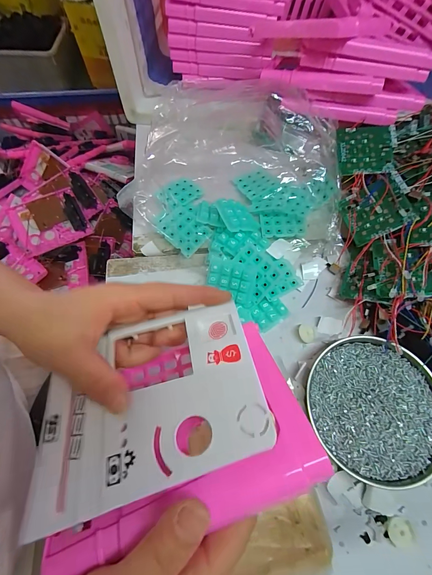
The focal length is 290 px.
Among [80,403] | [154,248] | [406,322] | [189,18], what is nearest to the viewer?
[80,403]

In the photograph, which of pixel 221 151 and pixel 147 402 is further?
pixel 221 151

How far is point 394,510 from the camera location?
26.8 cm

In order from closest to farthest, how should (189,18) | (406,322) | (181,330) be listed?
(181,330) < (406,322) < (189,18)

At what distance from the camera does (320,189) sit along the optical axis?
15.30 inches

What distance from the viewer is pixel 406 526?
25.8 cm

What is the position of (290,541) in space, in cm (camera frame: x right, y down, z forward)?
(6.2, 21.0, 23.6)

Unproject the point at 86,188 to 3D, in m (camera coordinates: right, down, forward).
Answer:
(-0.342, -0.262, 0.754)

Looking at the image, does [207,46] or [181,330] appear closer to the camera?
[181,330]

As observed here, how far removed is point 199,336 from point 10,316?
132mm

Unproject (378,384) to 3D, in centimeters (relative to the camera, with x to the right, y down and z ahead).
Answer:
(17.3, 10.3, 30.3)

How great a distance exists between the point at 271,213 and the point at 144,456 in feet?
1.033

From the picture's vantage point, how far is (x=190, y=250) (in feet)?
1.193

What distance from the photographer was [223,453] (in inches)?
6.12

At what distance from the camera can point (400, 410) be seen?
285 millimetres

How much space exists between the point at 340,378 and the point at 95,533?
25.3cm

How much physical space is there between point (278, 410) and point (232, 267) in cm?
19.1

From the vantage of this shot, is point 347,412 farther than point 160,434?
Yes

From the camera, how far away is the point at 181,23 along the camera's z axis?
0.419 m

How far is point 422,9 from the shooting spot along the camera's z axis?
1.414 ft

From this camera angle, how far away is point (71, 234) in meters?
0.740

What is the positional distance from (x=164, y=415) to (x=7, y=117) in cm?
123.3

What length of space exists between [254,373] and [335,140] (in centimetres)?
34.6
